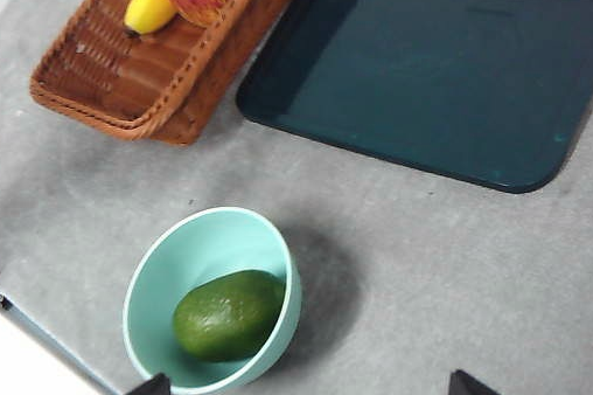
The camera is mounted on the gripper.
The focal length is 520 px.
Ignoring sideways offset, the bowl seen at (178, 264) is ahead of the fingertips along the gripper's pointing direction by 237 mm.
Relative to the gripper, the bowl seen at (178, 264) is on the left.
